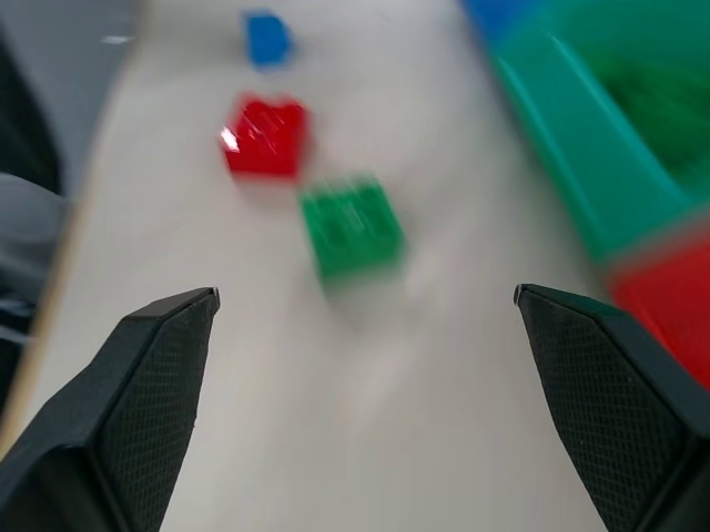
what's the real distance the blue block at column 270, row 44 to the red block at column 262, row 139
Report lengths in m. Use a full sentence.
The red block at column 262, row 139 lies at a distance from the blue block at column 270, row 44 of about 0.083 metres.
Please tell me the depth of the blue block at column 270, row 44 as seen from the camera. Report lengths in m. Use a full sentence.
The range from the camera to the blue block at column 270, row 44 is 0.240 metres.
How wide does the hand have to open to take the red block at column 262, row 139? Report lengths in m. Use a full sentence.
The red block at column 262, row 139 measures 0.038 metres across.
